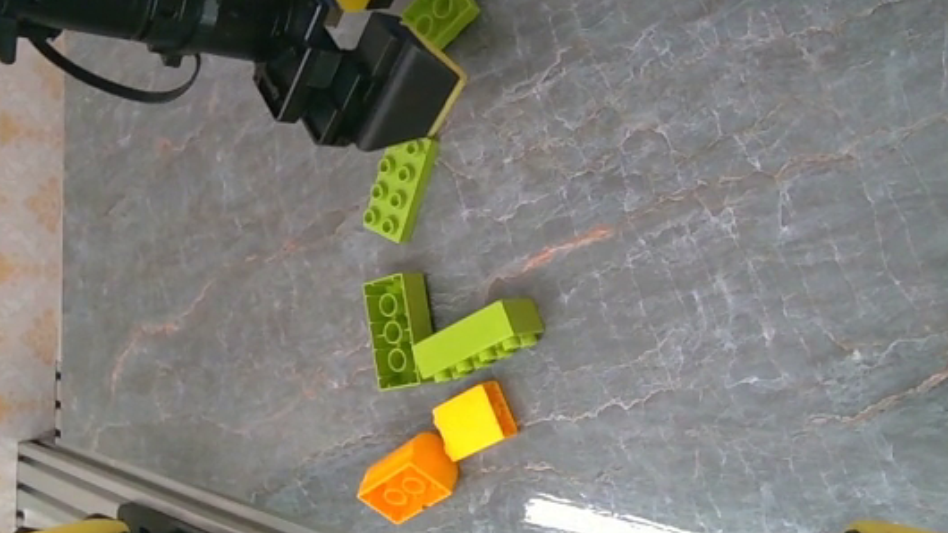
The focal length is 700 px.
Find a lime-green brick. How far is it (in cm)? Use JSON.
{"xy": [396, 299], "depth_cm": 40.2}
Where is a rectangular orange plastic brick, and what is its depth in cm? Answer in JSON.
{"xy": [408, 482], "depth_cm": 38.8}
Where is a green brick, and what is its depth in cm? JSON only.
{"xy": [507, 326], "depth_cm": 34.5}
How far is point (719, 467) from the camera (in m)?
0.317
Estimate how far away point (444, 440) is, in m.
0.387
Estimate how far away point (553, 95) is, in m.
0.365
